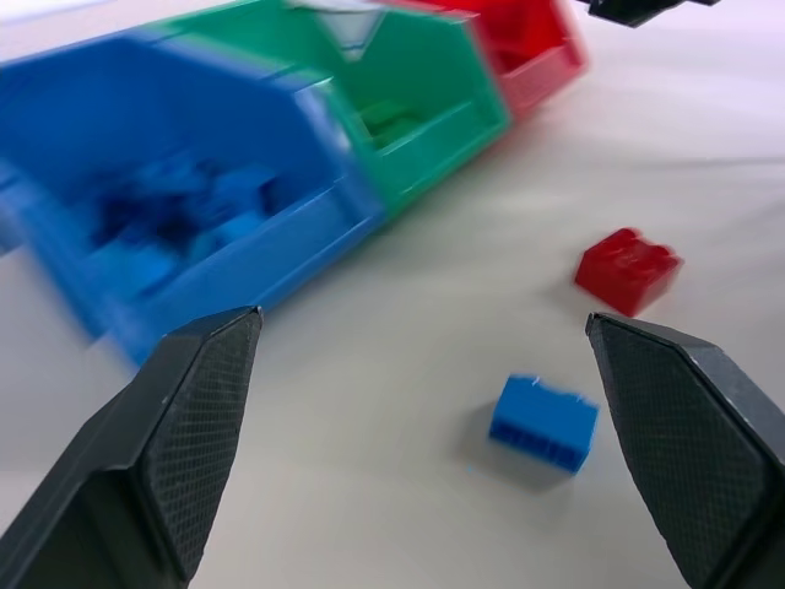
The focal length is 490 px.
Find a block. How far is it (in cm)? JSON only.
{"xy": [546, 422], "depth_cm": 16.1}
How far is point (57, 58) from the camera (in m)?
0.24
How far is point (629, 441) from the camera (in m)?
0.09
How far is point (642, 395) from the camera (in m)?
0.08
